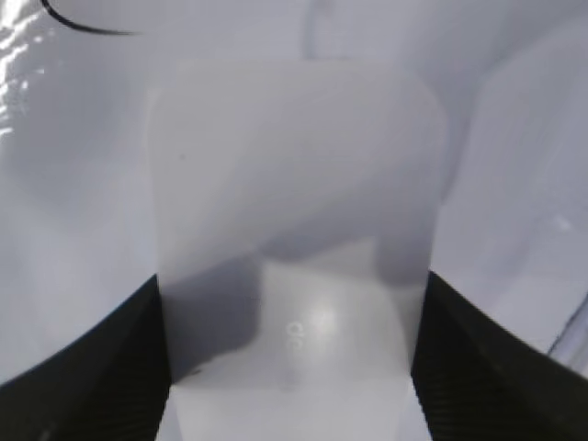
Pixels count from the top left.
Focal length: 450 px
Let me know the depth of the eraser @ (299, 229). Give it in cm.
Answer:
9.8 cm
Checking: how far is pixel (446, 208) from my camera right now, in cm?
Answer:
21.0 cm
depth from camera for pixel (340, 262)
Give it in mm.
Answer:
101 mm
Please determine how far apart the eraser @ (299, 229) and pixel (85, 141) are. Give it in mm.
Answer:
146 mm
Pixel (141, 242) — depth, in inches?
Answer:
8.7 in
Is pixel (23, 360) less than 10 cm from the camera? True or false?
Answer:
False
